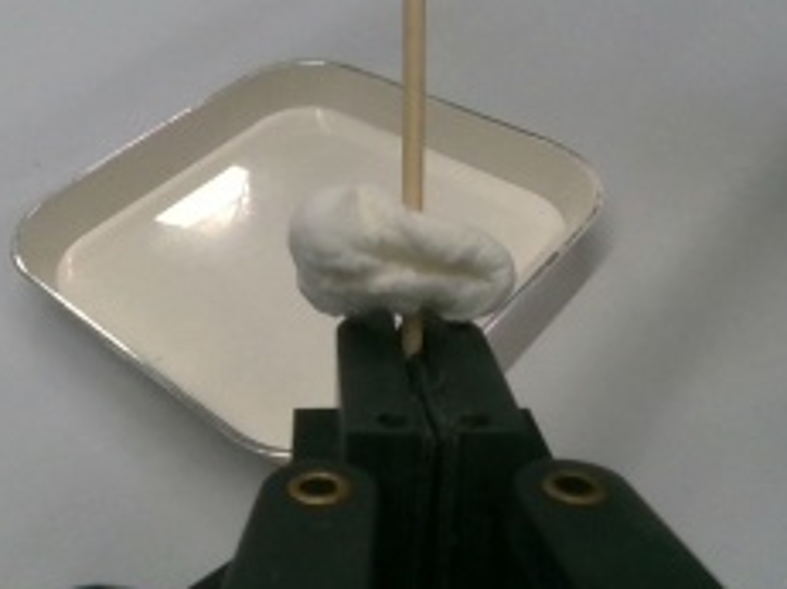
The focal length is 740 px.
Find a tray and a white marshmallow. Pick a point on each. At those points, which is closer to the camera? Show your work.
Tray: at (155, 246), depth: about 25.5 cm
White marshmallow: at (403, 263), depth: about 10.1 cm
Comparison: 10.1 < 25.5
Answer: white marshmallow
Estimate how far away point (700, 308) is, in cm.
22.0
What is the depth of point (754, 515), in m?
0.175
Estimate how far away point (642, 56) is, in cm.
31.9
